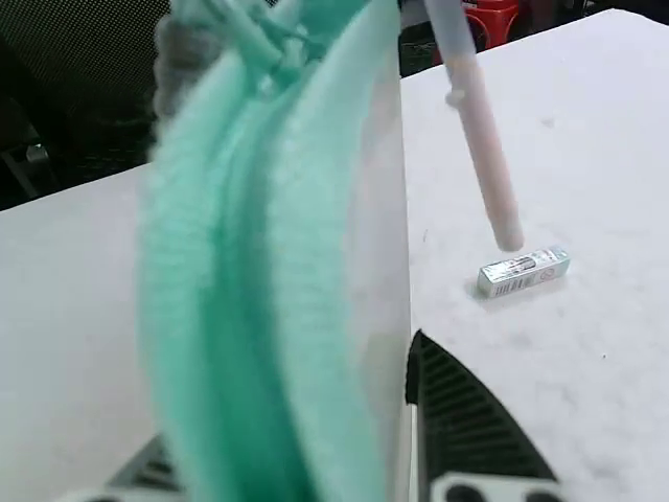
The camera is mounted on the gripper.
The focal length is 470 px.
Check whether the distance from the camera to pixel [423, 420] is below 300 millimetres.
Yep
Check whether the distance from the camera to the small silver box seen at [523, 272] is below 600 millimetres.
Yep
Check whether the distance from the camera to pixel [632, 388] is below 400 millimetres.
Yep
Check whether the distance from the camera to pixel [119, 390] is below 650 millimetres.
Yep
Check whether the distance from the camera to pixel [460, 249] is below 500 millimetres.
Yep
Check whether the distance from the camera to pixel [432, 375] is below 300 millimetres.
Yep
